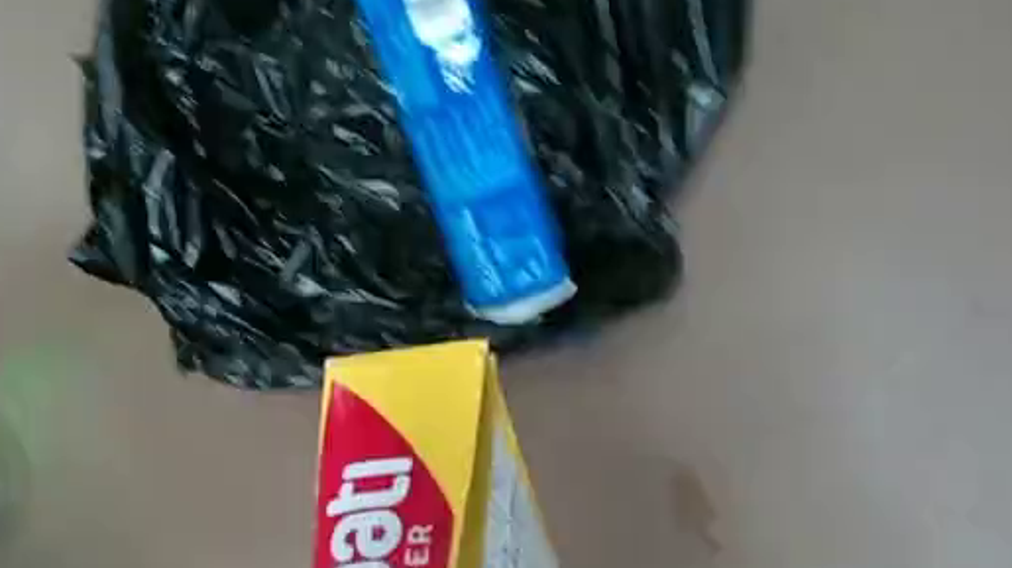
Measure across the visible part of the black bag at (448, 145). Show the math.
True size ≈ 34.8 cm
Edges: (87, 145), (702, 145)
Size in the image = 702 − 87 = 615 px
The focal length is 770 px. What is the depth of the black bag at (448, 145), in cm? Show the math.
Depth = focal length × true size ÷ size in the image = 770 × 34.8 ÷ 615 = 43.6 cm
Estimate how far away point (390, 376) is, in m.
0.125
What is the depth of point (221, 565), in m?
0.636
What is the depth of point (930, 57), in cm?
36.5
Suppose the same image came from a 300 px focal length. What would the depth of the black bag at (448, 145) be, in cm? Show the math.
Depth = focal length × true size ÷ size in the image = 300 × 34.8 ÷ 615 = 17.0 cm
